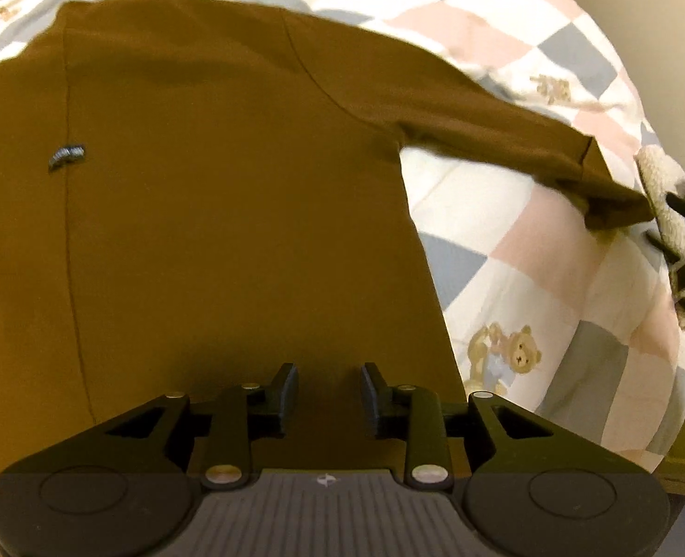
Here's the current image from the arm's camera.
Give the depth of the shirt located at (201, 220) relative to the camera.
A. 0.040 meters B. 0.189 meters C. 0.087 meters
B

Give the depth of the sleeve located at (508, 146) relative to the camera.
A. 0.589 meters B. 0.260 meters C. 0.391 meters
B

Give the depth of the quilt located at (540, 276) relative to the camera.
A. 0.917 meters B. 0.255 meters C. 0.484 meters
B

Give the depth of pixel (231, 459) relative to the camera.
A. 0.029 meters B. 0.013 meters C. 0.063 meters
C

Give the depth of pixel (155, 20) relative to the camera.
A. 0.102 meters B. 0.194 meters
B

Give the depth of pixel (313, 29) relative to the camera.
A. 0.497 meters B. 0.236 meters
B

